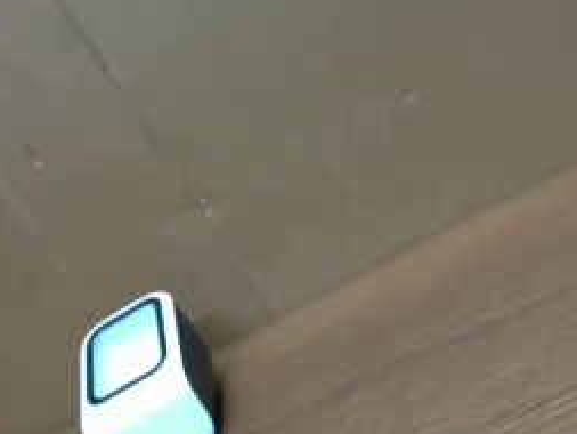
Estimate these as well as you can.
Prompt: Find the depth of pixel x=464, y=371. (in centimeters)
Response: 44.4

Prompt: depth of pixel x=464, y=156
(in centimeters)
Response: 60.8

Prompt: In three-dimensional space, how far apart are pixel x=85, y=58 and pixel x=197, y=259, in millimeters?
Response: 190

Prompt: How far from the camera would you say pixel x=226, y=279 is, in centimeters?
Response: 66.6

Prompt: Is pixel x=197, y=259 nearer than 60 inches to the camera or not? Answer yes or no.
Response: Yes.

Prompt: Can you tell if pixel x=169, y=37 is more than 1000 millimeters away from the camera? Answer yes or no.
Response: No.

